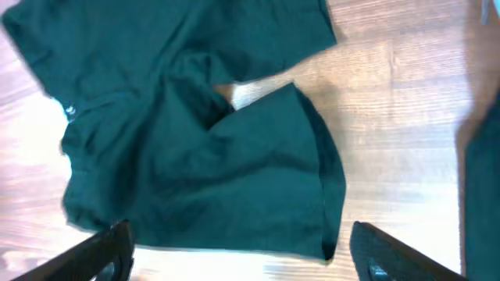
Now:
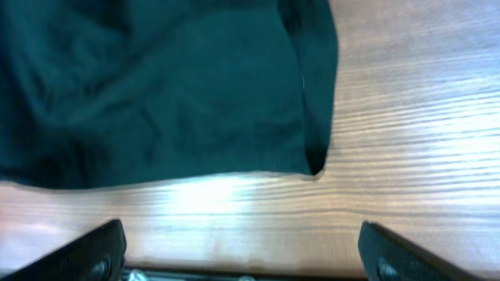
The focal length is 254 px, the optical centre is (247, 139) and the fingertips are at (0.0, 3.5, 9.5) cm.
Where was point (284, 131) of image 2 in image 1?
[309, 229]
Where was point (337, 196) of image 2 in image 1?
[340, 280]
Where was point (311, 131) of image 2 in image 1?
[326, 232]
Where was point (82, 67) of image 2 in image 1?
[189, 169]
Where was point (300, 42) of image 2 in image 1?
[325, 181]
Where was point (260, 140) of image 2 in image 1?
[292, 232]
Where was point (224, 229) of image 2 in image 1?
out of view
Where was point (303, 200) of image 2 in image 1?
[316, 279]
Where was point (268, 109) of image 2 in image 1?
[300, 214]
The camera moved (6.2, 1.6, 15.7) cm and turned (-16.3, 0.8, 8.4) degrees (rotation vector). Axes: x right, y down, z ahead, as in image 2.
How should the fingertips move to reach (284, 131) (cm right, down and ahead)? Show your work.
Same point in image 1: (309, 229)
Lens distortion: small
With the camera's turn undone = (309, 229) rotated by (16.3, -0.8, -8.4) degrees = (309, 144)
Parallax in x = 309 − 284 = 25 px
Pixels from centre = 309 − 247 = 62 px
Depth = (focal length × move right − pixels from centre × move ahead) / parallax = (254 × 6.2 − 62 × 15.7) / 25 = (1574.8 − 973.4) / 25 = 601.4 / 25 = 24.1 cm
Right of the camera = (x − centre x) × depth / focal length = (284 − 247) × 24.1 / 254 = 3.5 cm
Down from the camera = (y − centre y) × depth / focal length = (131 − 139) × 24.1 / 254 = -0.8 cm
From the fingertips = (right, down, depth) − fingertips = (3.5, -0.8, 24.1) − (0.0, 3.5, 9.5) = (3.5, -4.3, 14.6) cm
Between the fingers? no
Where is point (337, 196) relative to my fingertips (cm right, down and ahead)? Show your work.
Same point in image 1: (340, 280)
Lens distortion: small, but the point shifts too little to triangulate reliably
Depth ≈ 26.3 cm
Right of the camera = (x − centre x) × depth / focal length = (337 − 247) × 26.3 / 254 = 9.3 cm
Down from the camera = (y − centre y) × depth / focal length = (196 − 139) × 26.3 / 254 = 5.9 cm
From the fingertips = (right, down, depth) − fingertips = (9.3, 5.9, 26.3) − (0.0, 3.5, 9.5) = (9.3, 2.4, 16.8) cm
Between the fingers? no
